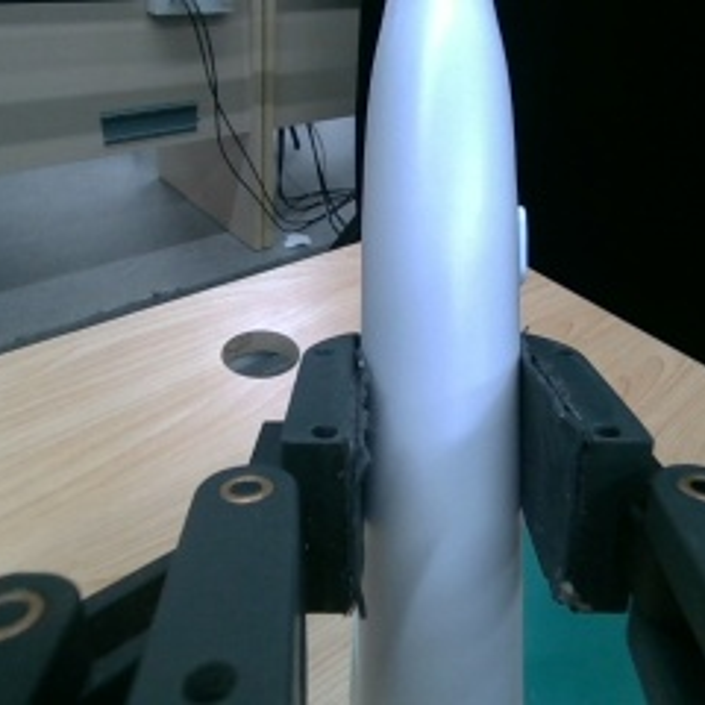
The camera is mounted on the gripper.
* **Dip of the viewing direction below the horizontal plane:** 36°
